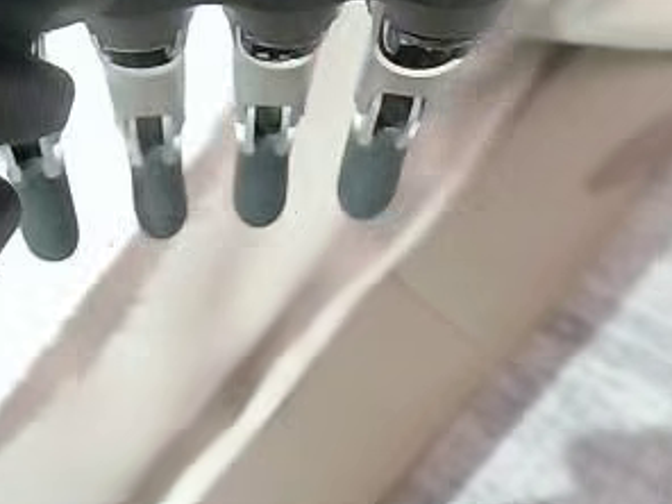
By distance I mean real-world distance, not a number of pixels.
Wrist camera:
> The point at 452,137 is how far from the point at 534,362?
29.6cm
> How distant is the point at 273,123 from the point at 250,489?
28.3cm
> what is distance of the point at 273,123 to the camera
15.6cm
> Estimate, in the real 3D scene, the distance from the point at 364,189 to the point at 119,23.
7.5cm
